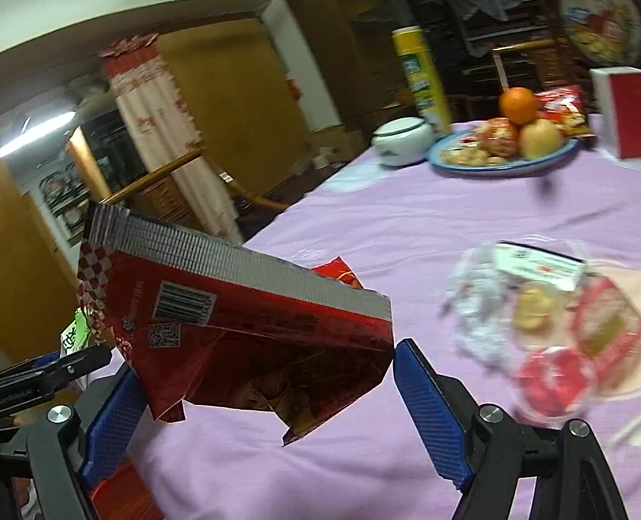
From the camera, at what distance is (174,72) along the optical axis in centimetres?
174.9

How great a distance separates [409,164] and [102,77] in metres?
2.956

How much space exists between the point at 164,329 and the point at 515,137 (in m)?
0.607

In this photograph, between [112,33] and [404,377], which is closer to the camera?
[404,377]

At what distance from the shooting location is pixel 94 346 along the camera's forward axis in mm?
206

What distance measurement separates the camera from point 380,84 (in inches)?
91.43

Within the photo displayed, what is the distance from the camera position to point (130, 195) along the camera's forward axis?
1016mm

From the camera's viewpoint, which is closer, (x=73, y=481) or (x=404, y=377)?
(x=73, y=481)

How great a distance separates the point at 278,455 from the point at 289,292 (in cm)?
18.1

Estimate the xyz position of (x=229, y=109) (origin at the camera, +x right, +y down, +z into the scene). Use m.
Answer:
(-0.595, -1.016, 2.096)

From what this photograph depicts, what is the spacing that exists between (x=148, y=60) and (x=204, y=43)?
0.483 metres

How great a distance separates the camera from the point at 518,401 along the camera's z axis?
0.171m

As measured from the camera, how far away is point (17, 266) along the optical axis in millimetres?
1141

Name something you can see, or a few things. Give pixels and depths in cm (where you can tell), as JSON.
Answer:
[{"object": "red basket", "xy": [142, 514]}, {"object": "purple tablecloth", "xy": [387, 253], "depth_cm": 42.8}]

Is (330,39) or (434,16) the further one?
(434,16)

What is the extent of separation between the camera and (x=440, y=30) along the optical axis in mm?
4082

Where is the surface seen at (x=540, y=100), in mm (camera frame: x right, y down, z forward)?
(433, -297, 506)

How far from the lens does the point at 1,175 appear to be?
1055mm
